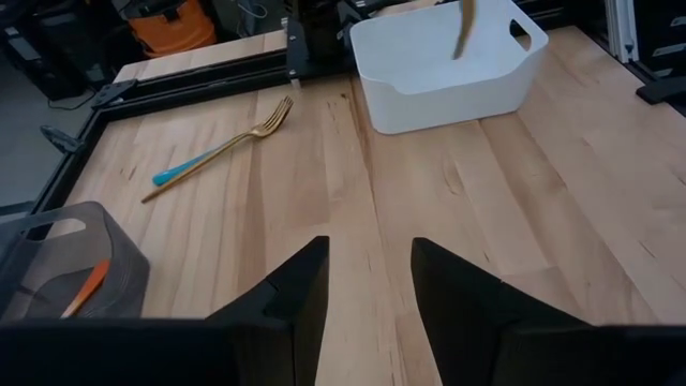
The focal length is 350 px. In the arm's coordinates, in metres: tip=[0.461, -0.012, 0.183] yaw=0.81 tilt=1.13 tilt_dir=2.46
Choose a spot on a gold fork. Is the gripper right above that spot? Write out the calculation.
Gold fork: at (263, 130)
Spot straight below the gripper: below the picture
Error right in the picture ≈ -0.148 m
Error up in the picture ≈ 0.318 m
Picture right, in the arm's axes = (cos(yaw), sin(yaw)) = (cos(0.81), sin(0.81)) = (0.689, 0.724)
Picture up, in the arm's axes = (-sin(yaw), cos(yaw)) = (-0.724, 0.689)
Move = error right × picture right + error up × picture up = -0.148 × (0.689, 0.724) + 0.318 × (-0.724, 0.689) = (-0.332, 0.112) m
Target = tip + move = (0.461, -0.012) + (-0.332, 0.112) = (0.129, 0.100) m
Length of the move = √((-0.332)² + 0.112²) = 0.350 m
Lined up (within 0.02 m)? 0.350 ≥ 0.02, so no
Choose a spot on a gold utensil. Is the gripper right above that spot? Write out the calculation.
Gold utensil: at (463, 43)
Spot straight below the gripper: below the picture
Error right in the picture ≈ 0.129 m
Error up in the picture ≈ 0.406 m
Picture right, in the arm's axes = (cos(yaw), sin(yaw)) = (cos(0.81), sin(0.81)) = (0.689, 0.724)
Picture up, in the arm's axes = (-sin(yaw), cos(yaw)) = (-0.724, 0.689)
Move = error right × picture right + error up × picture up = 0.129 × (0.689, 0.724) + 0.406 × (-0.724, 0.689) = (-0.205, 0.373) m
Target = tip + move = (0.461, -0.012) + (-0.205, 0.373) = (0.256, 0.361) m
Length of the move = √((-0.205)² + 0.373²) = 0.426 m
Lined up (within 0.02 m)? 0.426 ≥ 0.02, so no
